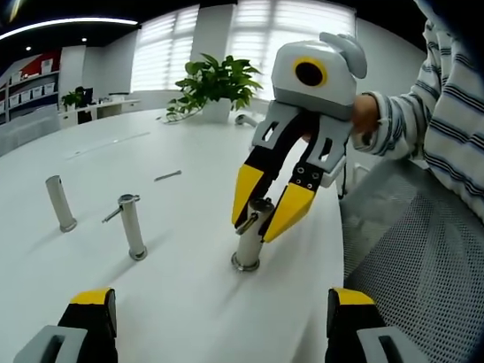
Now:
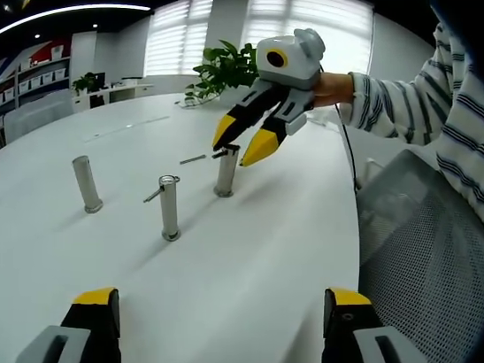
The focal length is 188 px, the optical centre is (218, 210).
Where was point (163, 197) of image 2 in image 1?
[124, 216]
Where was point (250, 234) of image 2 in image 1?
[221, 250]
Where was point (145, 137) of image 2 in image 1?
[124, 154]
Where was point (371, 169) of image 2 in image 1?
[358, 174]
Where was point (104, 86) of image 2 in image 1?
[92, 102]
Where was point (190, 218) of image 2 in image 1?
[159, 235]
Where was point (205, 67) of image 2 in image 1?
[187, 81]
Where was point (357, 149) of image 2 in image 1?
hidden
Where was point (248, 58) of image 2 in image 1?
[229, 71]
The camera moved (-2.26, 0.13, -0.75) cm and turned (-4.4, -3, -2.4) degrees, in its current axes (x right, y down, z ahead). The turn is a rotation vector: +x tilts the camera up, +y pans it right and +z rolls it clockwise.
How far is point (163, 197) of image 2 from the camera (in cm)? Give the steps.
Match in image 1: (124, 216)
Lens distortion: too large to triangulate
Depth ≈ 14.6 cm
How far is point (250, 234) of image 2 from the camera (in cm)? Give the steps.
Match in image 1: (221, 250)
Lens distortion: small
With the camera's turn undone = (221, 250) rotated by (4.4, 3, 2.4) degrees = (229, 235)
Parallax in x = 229 - 250 = -21 px
Pixels from centre = 229 - 218 = 11 px
Depth = (focal length · move right - pixels from centre · move ahead) / parallax = (188 · (-2.26) - 11 · (-0.75)) / (-21) = (-424.88 - (-8.25)) / (-21) = -416.63 / (-21) = 19.8 cm
